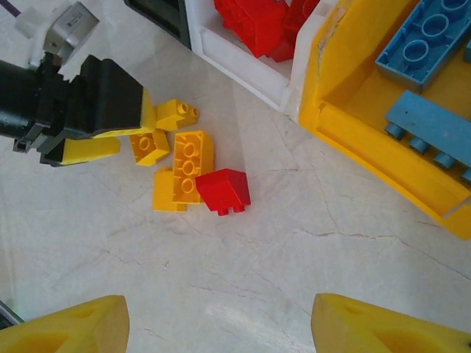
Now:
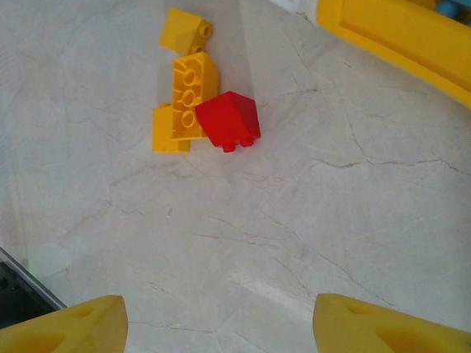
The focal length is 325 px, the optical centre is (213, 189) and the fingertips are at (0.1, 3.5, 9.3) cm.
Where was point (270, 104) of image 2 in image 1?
[259, 177]
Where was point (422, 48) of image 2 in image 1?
[377, 157]
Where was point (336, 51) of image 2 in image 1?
[313, 141]
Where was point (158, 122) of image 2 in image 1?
[159, 184]
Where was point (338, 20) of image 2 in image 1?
[315, 126]
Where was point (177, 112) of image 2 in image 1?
[178, 178]
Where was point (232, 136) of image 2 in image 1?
[226, 204]
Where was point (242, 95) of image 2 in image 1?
[236, 170]
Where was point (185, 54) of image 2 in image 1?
[185, 129]
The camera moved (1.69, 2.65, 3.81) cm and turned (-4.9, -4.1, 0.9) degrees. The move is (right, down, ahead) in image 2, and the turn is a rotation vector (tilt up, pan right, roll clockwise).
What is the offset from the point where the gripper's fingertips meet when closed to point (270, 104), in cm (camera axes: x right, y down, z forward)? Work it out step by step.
Same point in image 1: (259, 177)
Lens distortion: small
Without the rotation = (259, 177) rotated by (4.9, 4.1, -0.9) degrees = (283, 148)
Parallax in y = 148 − 104 = 44 px
Pixels from centre = 148 − 189 = -41 px
Depth = (focal length × move down − pixels from centre × move ahead) ÷ parallax = (325 × 2.65 − (-41) × 3.81) ÷ 44 = (861.25 − (-156.21)) ÷ 44 = 1017.46 ÷ 44 = 23.1 cm
Right of the camera = (x − centre x) × depth ÷ focal length = (270 − 213) × 23.1 ÷ 325 = 4.1 cm
Down from the camera = (y − centre y) × depth ÷ focal length = (104 − 189) × 23.1 ÷ 325 = -6.0 cm
Offset = (right, down, depth) − fingertips = (4.1, -6.0, 23.1) − (0.1, 3.5, 9.3) = (4.0, -9.5, 13.8) cm
Between the fingers? no
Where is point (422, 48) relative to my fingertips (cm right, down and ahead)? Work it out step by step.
Same point in image 1: (377, 157)
Lens distortion: small
Without the rotation = (377, 157) rotated by (4.9, 4.1, -0.9) degrees = (409, 124)
Parallax in y = 124 − 48 = 76 px
Pixels from centre = 124 − 189 = -65 px
Depth = (focal length × move down − pixels from centre × move ahead) ÷ parallax = (325 × 2.65 − (-65) × 3.81) ÷ 76 = (861.25 − (-247.65)) ÷ 76 = 1108.9 ÷ 76 = 14.6 cm
Right of the camera = (x − centre x) × depth ÷ focal length = (422 − 213) × 14.6 ÷ 325 = 9.4 cm
Down from the camera = (y − centre y) × depth ÷ focal length = (48 − 189) × 14.6 ÷ 325 = -6.3 cm
Offset = (right, down, depth) − fingertips = (9.4, -6.3, 14.6) − (0.1, 3.5, 9.3) = (9.3, -9.8, 5.3) cm
Between the fingers? no
